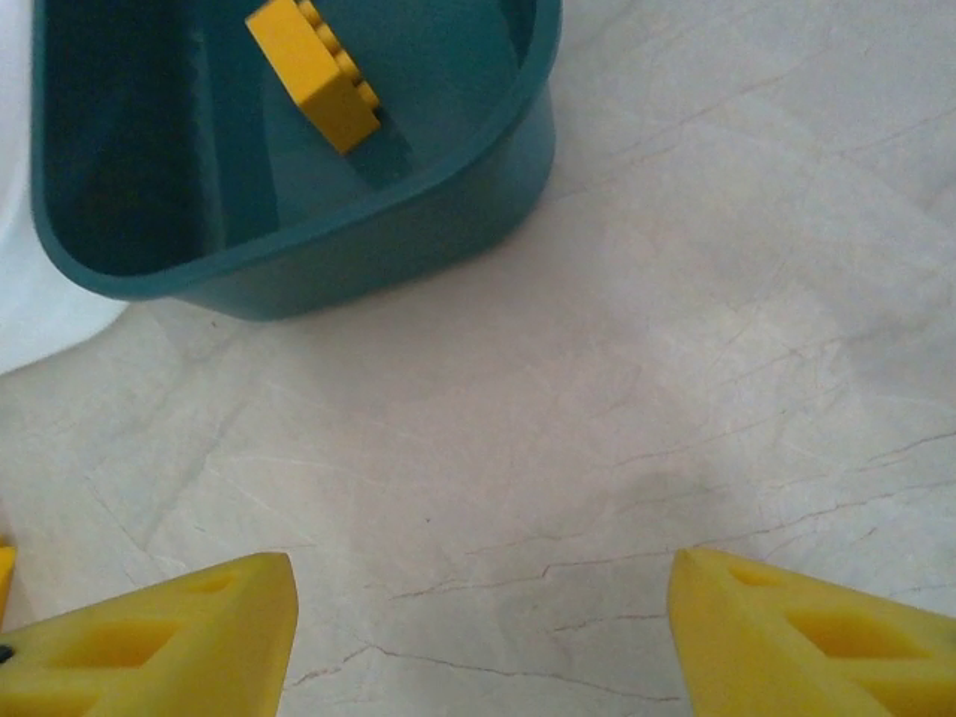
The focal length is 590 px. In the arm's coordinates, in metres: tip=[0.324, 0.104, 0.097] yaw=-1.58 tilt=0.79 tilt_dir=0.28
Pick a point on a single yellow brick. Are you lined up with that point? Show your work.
Single yellow brick: pixel (312, 75)
Spot straight below the gripper: (560, 560)
Offset right in the image ≈ -0.068 m
Offset up in the image ≈ 0.156 m
Image right, in the arm's axes = (cos(yaw), sin(yaw)) = (cos(-1.58), sin(-1.58)) = (-0.009, -1.000)
Image up, in the arm's axes = (-sin(yaw), cos(yaw)) = (1.000, -0.009)
Move = offset right × image right + offset up × image up = -0.068 × (-0.009, -1.000) + 0.156 × (1.000, -0.009) = (0.157, 0.067) m
Target = tip + move = (0.324, 0.104) + (0.157, 0.067) = (0.481, 0.171) m
Distance to move = √(0.157² + 0.067²) = 0.171 m
Lined up (within 0.02 m)? 0.171 ≥ 0.02, so no
